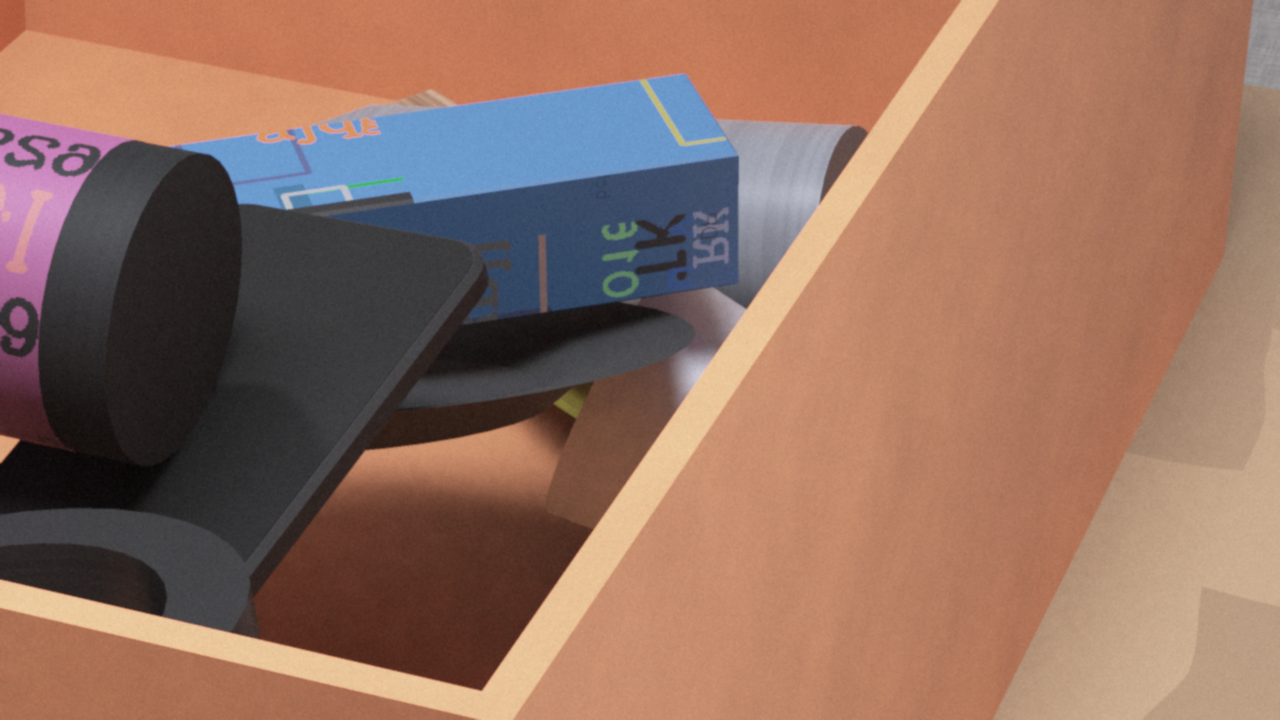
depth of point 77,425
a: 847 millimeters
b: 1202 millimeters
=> a
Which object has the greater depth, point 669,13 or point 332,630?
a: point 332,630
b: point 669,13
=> b
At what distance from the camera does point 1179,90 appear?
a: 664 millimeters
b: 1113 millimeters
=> b
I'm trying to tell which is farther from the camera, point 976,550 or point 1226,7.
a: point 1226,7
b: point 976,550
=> a
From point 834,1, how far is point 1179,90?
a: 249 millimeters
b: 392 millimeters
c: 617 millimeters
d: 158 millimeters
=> d
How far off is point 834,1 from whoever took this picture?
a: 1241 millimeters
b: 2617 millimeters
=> a
